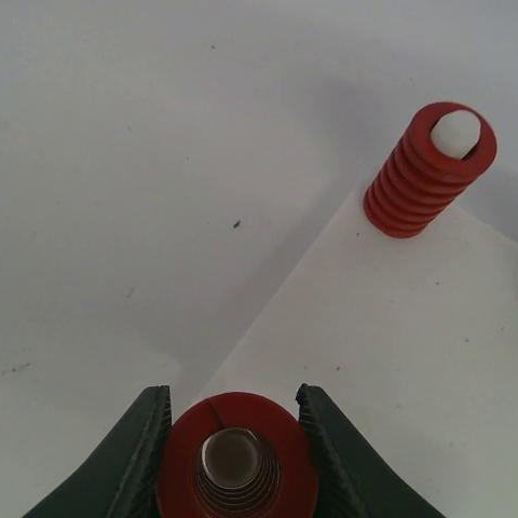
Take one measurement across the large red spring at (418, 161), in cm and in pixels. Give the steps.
True span ≈ 2.8 cm
Edge pixels: (399, 142), (455, 197)
Span in the image = √((455 − 399)² + (197 − 142)²) = 78 px
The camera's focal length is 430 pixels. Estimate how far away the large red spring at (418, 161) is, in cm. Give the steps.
Distance = focal length × true span ÷ span in the image = 430 × 2.8 ÷ 78 = 15.4 cm
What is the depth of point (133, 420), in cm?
7.4
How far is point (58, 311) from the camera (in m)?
0.183
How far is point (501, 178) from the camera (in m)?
0.211
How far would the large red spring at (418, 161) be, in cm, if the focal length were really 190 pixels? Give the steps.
Distance = focal length × true span ÷ span in the image = 190 × 2.8 ÷ 78 = 6.8 cm
